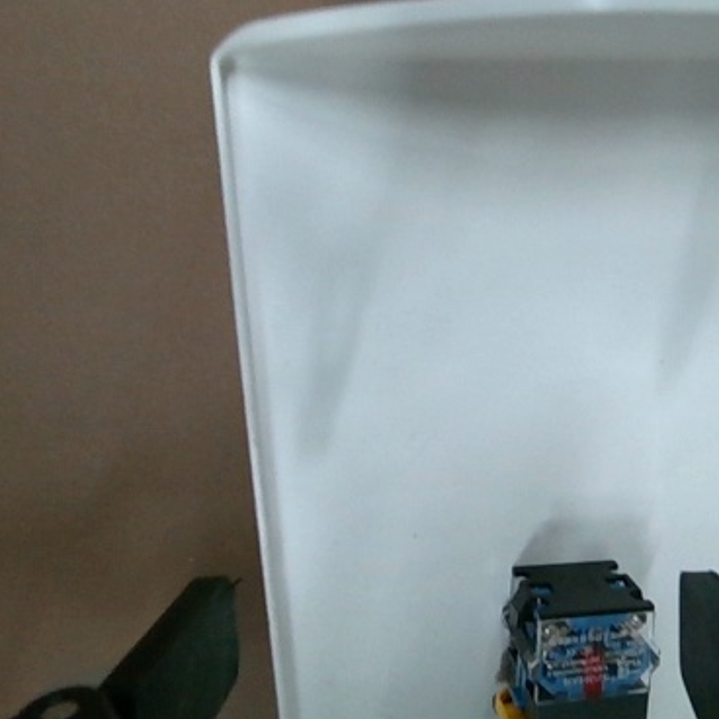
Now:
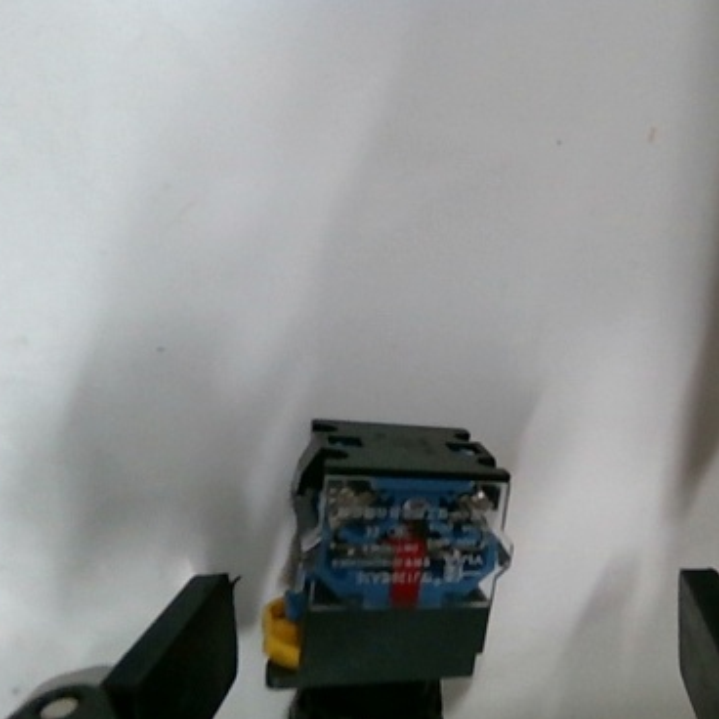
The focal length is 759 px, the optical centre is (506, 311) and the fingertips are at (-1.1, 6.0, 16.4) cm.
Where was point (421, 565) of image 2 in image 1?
[602, 669]
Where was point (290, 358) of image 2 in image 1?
[497, 530]
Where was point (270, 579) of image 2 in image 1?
[492, 673]
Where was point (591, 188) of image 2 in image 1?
[687, 386]
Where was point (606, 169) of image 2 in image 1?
[696, 371]
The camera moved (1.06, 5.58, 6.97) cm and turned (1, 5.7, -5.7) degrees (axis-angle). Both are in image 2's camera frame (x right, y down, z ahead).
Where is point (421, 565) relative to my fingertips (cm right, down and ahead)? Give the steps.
Match in image 1: (602, 669)
Lens distortion: small
Without the rotation = (602, 669) rotated by (-1, -5.7, 5.7) degrees = (490, 687)
Disparity in y = 687 - 565 = 122 px
Pixels from centre = 687 - 311 = 376 px
Depth = (focal length * move down - pixels from centre * move ahead) / disparity = (759 * 5.58 - 376 * 6.97) / 122 = (4235.22 - 2620.72) / 122 = 1614.5 / 122 = 13.2 cm
Right of the camera = (x - centre x) * depth / focal length = (421 - 506) * 13.2 / 759 = -1.5 cm
Down from the camera = (y - centre y) * depth / focal length = (565 - 311) * 13.2 / 759 = 4.4 cm
Offset = (right, down, depth) - fingertips = (-1.5, 4.4, 13.2) - (-1.1, 6.0, 16.4) = (-0.4, -1.6, -3.2) cm
Is that point where the fingertips would close? no
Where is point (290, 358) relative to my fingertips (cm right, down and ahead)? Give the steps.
Match in image 1: (497, 530)
Lens distortion: small
Without the rotation = (497, 530) rotated by (-1, -5.7, 5.7) degrees = (398, 540)
Disparity in y = 540 - 358 = 182 px
Pixels from centre = 540 - 311 = 229 px
Depth = (focal length * move down - pixels from centre * move ahead) / disparity = (759 * 5.58 - 229 * 6.97) / 182 = (4235.22 - 1596.13) / 182 = 2639.09 / 182 = 14.5 cm
Right of the camera = (x - centre x) * depth / focal length = (290 - 506) * 14.5 / 759 = -4.1 cm
Down from the camera = (y - centre y) * depth / focal length = (358 - 311) * 14.5 / 759 = 0.9 cm
Offset = (right, down, depth) - fingertips = (-4.1, 0.9, 14.5) - (-1.1, 6.0, 16.4) = (-3.0, -5.1, -1.9) cm
Is that point where the fingertips would close? no
